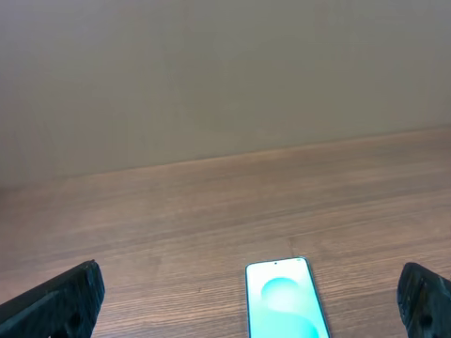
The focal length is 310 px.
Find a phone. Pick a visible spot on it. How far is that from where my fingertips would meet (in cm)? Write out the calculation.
Where the fingertips would meet: at (252, 277), depth ≈ 9.5 cm
Phone: at (283, 300), depth ≈ 29.6 cm
Forward = object depth - fingertip depth = 29.6 - 9.5 = 20.1 cm
Right of the fingertips ≈ 2.8 cm
Down from the fingertips ≈ 9.4 cm
Total distance = √(forward² + right² + down²) = √(20.1² + 2.8² + 9.4²) = 22.4 cm
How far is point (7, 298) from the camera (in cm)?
34.3
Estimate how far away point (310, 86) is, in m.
0.590
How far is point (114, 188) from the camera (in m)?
0.553
